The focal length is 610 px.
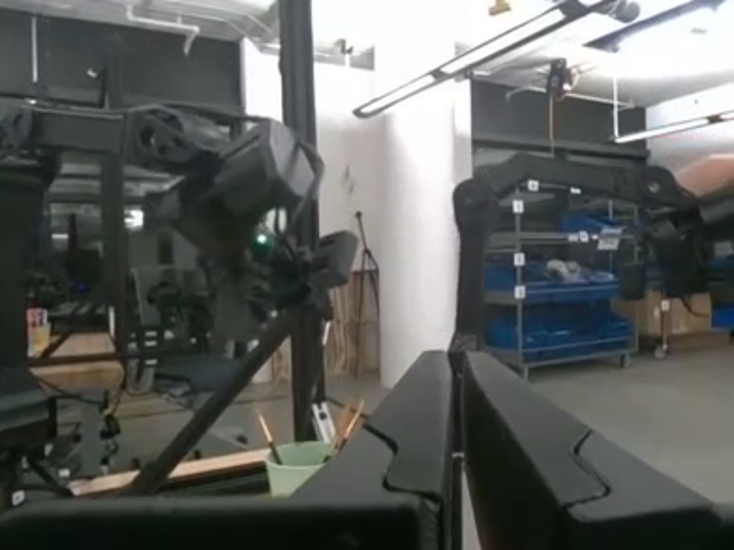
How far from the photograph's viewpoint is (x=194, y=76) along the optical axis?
452.4cm

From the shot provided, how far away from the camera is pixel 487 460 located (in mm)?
80

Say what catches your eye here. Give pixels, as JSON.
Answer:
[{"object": "cup", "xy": [301, 470]}]

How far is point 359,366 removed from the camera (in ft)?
16.380

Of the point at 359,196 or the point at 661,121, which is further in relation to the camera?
the point at 661,121

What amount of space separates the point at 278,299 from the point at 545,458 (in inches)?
21.09

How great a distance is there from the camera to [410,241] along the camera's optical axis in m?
4.489

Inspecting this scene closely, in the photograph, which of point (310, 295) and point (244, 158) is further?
point (310, 295)

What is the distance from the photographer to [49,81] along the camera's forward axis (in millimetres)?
4221

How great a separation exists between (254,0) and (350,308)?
2358 millimetres

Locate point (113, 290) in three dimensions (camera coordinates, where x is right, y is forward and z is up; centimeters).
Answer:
(-104.7, 261.0, -6.2)

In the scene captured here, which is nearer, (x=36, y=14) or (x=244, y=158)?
(x=244, y=158)

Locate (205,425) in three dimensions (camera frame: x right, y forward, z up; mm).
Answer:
(-196, 760, -184)

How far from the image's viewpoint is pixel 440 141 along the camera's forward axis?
4.287 metres

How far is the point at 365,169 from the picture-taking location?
4714mm

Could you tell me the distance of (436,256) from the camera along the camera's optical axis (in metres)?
4.318

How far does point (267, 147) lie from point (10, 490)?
49.5 centimetres

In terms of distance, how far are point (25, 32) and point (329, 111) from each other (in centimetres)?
207.3
